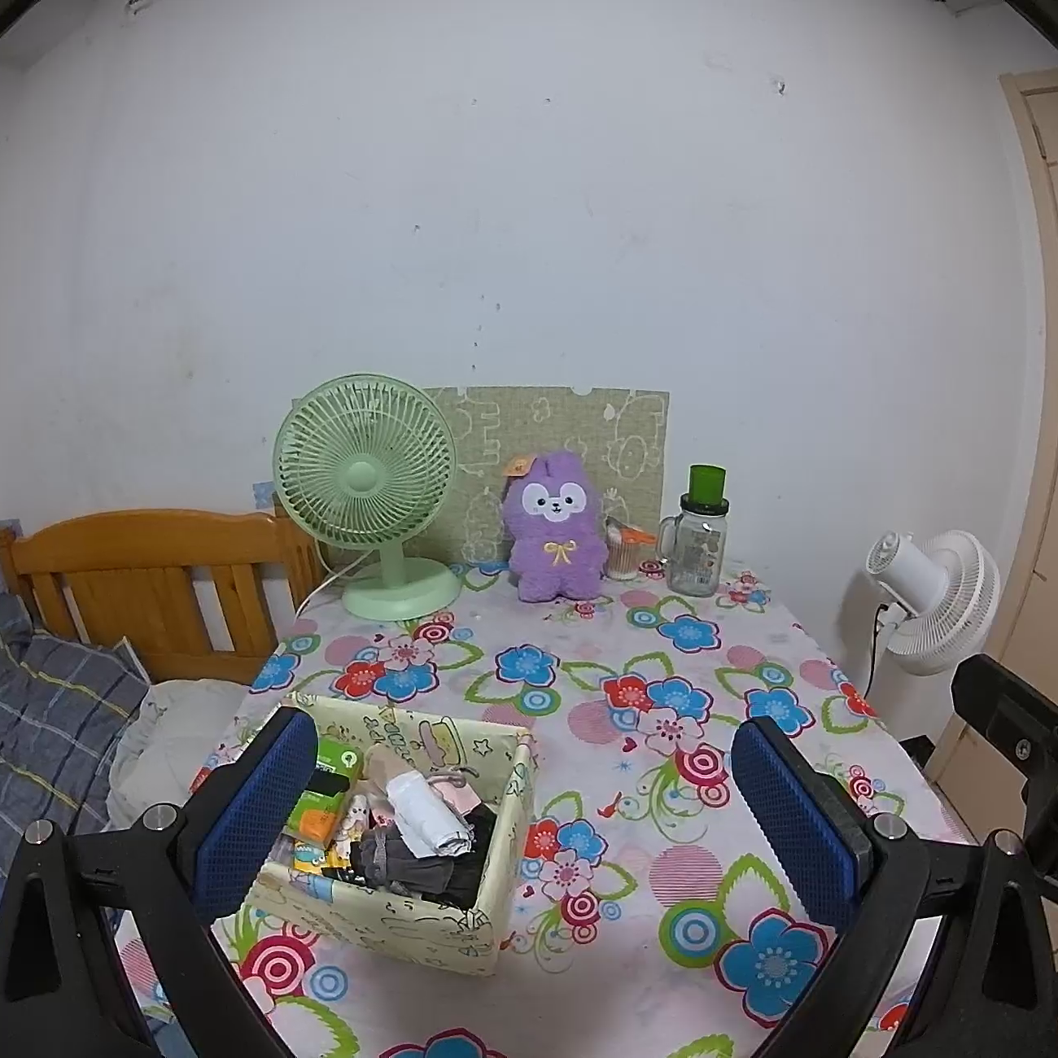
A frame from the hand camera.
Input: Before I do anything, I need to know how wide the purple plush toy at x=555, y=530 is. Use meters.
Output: roughly 0.149 meters
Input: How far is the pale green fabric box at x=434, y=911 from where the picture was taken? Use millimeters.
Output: Around 208 millimeters.
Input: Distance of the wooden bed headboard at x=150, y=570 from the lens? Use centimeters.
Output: Estimated at 78.7 centimeters.
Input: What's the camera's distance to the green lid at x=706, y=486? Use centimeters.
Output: Depth: 66.8 centimeters.
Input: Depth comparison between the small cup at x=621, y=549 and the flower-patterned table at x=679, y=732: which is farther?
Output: The small cup, I'd say.
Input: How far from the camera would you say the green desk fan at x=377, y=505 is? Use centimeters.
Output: Close to 56.7 centimeters.
